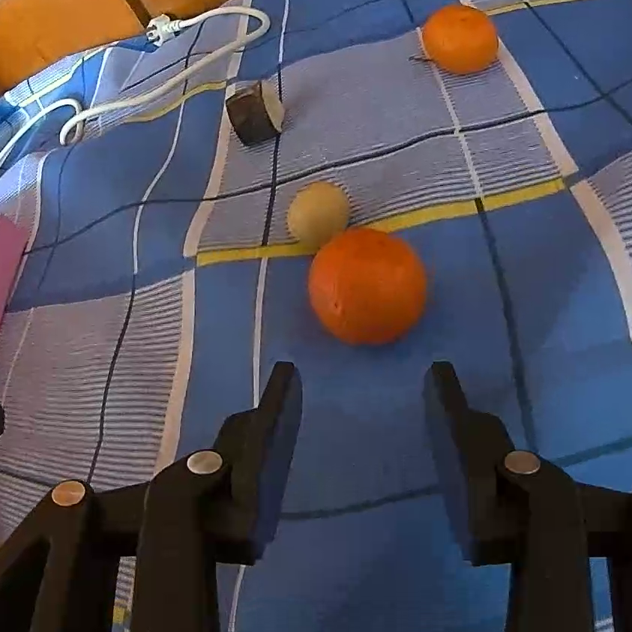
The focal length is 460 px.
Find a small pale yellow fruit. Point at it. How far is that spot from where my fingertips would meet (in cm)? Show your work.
Where the fingertips would meet: pixel (365, 378), depth ≈ 12.9 cm
Small pale yellow fruit: pixel (319, 213), depth ≈ 18.4 cm
Ahead = object depth - fingertip depth = 18.4 - 12.9 = 5.5 cm
Right of the fingertips ≈ -1.8 cm
Down from the fingertips ≈ -5.2 cm
Distance = √(ahead² + right² + down²) = √(5.5² + (-1.8)² + (-5.2)²) = 7.8 cm
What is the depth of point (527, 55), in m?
0.229
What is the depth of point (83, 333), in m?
0.208
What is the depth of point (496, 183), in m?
0.186
